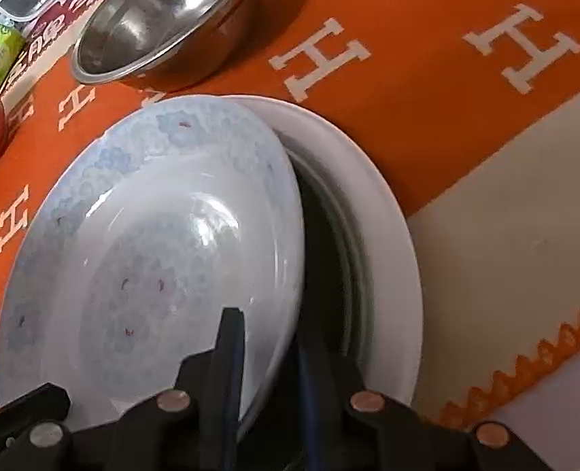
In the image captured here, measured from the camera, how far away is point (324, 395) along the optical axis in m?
0.083

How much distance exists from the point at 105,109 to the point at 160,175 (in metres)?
0.134

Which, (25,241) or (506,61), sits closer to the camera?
(506,61)

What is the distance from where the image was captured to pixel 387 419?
74 millimetres

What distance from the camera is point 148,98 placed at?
0.260 m

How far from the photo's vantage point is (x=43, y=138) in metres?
0.313

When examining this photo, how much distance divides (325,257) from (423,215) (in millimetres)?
42

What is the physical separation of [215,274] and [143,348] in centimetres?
4.6

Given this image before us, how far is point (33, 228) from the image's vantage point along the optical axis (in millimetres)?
198

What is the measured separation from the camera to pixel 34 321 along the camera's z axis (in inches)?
7.37

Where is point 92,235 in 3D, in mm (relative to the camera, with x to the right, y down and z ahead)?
(-104, 1, 202)

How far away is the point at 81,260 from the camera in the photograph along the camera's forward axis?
200mm

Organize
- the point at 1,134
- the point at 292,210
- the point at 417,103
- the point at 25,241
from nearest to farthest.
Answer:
the point at 292,210
the point at 417,103
the point at 25,241
the point at 1,134

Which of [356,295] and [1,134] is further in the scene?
[1,134]

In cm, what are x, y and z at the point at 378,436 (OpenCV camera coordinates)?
(1.7, 3.8, 7.0)

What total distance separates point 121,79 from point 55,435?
0.617 ft

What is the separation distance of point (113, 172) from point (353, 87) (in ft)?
0.421

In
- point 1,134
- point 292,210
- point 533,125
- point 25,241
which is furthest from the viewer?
point 1,134

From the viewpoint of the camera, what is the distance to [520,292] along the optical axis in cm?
12.8

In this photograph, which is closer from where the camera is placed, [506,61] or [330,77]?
[506,61]

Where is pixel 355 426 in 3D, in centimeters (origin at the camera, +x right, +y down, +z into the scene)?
(1.3, 3.8, 7.5)

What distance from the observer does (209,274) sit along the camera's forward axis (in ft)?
0.538

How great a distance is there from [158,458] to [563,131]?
0.174m
